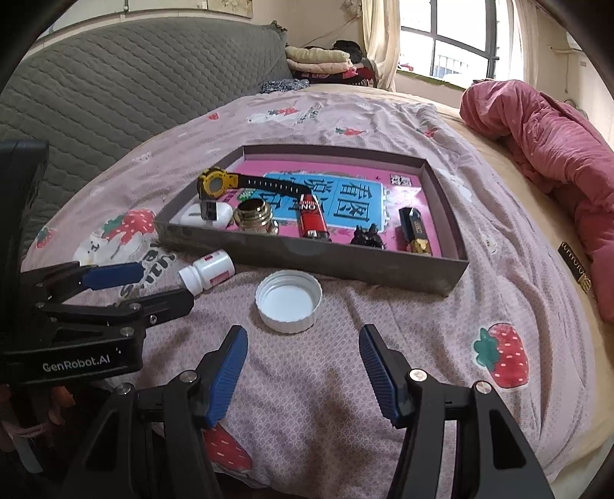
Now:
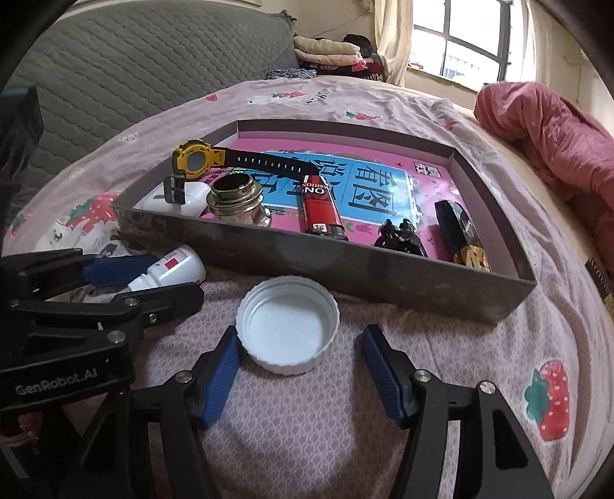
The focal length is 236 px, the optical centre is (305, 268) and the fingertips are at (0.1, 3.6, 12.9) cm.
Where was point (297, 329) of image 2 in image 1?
[296, 303]
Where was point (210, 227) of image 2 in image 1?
[236, 236]
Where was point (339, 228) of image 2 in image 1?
[326, 233]
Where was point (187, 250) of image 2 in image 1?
[221, 251]
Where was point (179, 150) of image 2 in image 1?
[202, 176]
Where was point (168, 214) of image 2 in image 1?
[204, 228]
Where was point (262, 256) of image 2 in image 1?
[274, 253]
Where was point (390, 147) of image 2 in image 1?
[370, 163]
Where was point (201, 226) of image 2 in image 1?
[229, 235]
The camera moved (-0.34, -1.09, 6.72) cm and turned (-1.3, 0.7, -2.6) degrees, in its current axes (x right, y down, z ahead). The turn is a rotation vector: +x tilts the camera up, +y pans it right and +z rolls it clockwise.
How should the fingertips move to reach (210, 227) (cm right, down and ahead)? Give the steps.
In image 1: (236, 236)
Lens distortion: too large to triangulate
Depth: about 11.6 cm
Right of the camera: about -5.0 cm
Down from the camera: about -2.2 cm
From the fingertips = (right, down, depth) - fingertips = (-5.0, -2.2, 11.6) - (0.1, 3.6, 12.9) = (-5.1, -5.8, -1.3) cm
Between the fingers? no
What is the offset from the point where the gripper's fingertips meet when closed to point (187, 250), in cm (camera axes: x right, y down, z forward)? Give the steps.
In image 1: (221, 251)
Lens distortion: too large to triangulate
Depth: about 12.7 cm
Right of the camera: about -6.9 cm
Down from the camera: about -1.1 cm
From the fingertips = (right, down, depth) - fingertips = (-6.9, -1.1, 12.7) - (0.1, 3.6, 12.9) = (-7.0, -4.7, -0.2) cm
Between the fingers? no
